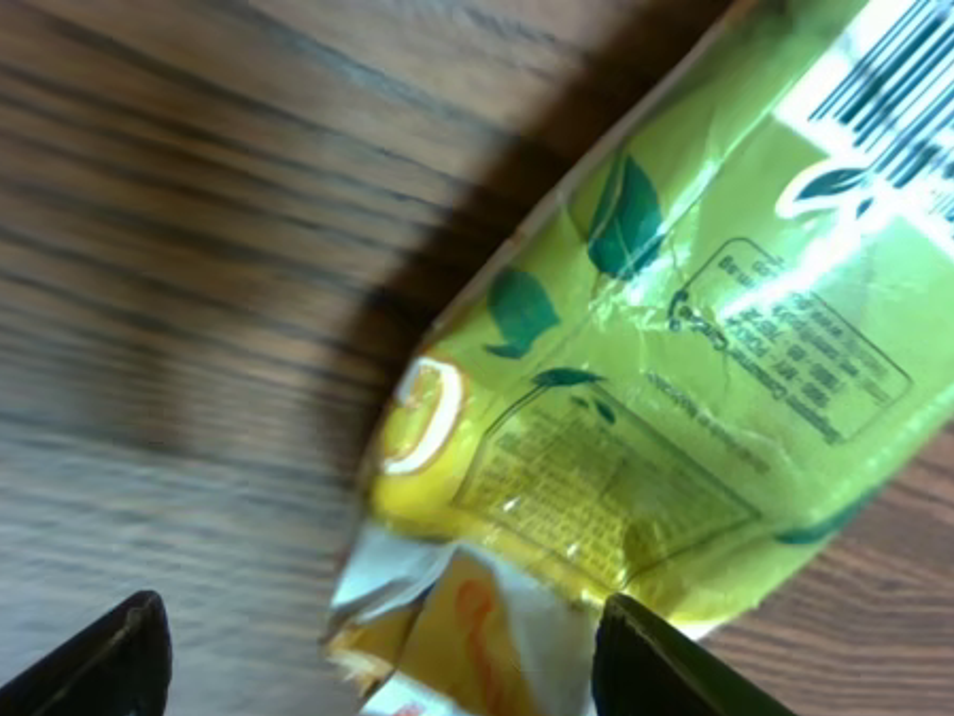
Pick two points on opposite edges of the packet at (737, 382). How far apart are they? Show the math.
Actual size: about 6.4 cm
Opposite edges: (550, 195), (861, 506)
Apparent size = sqrt((861 - 550)^2 + (506 - 195)^2) = 440 px
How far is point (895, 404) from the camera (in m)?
0.094
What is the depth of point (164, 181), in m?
0.099
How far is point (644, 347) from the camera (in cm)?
9.3
